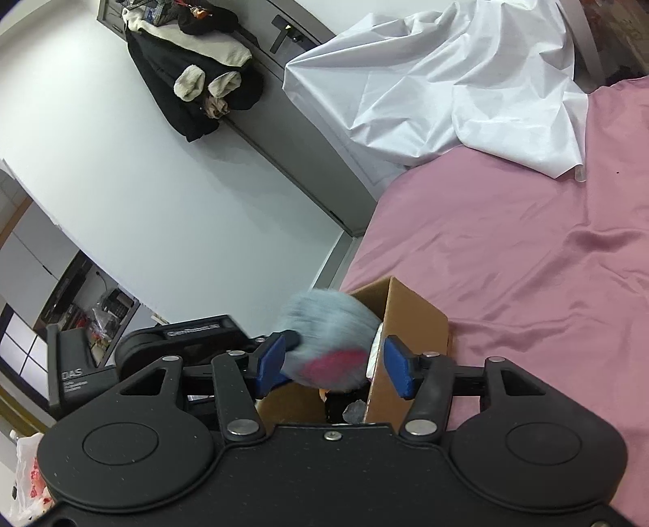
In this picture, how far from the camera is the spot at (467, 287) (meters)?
0.29 meters
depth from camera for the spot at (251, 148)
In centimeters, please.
142 centimeters
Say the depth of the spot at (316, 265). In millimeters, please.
1570 millimeters
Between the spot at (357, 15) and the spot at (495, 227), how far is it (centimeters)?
85 centimeters
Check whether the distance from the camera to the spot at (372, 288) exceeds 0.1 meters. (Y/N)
Y
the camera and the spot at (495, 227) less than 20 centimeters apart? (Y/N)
N
